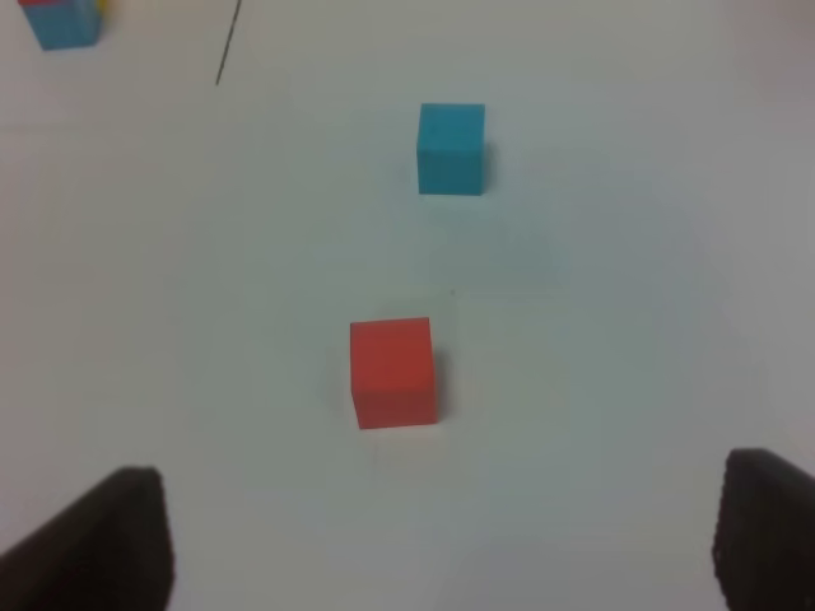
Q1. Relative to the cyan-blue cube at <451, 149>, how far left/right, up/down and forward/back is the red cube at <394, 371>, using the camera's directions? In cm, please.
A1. 3.3 cm left, 12.5 cm down and 9.3 cm back

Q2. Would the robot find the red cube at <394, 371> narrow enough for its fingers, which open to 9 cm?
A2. yep

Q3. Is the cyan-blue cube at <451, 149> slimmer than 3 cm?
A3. nope

